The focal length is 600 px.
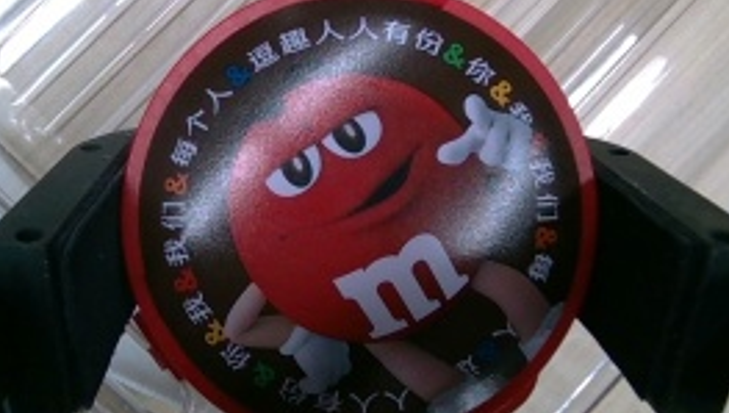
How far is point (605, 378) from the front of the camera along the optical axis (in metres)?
0.19

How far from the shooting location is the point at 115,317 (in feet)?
0.27

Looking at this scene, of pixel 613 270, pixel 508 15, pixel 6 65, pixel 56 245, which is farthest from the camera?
pixel 508 15

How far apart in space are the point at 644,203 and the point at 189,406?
128 millimetres

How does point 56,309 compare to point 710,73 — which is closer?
point 56,309

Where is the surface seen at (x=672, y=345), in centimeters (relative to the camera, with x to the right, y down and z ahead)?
(3.8, 1.7, 8.0)

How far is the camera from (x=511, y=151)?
8.3cm

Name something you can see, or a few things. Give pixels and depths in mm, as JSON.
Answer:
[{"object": "round red tin", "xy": [358, 214], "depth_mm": 80}]

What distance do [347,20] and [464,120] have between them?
0.067 feet

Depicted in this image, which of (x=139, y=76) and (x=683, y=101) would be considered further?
(x=683, y=101)

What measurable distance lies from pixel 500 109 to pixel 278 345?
0.04 m

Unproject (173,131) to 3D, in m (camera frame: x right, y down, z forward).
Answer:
(-0.026, -0.010, 0.078)

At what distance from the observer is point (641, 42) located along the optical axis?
0.18 meters

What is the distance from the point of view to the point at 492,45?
0.08 meters

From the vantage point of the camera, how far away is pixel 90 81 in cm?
15.3

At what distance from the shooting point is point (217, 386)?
8.0 centimetres

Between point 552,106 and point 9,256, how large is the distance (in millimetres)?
71

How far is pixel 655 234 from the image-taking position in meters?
0.08
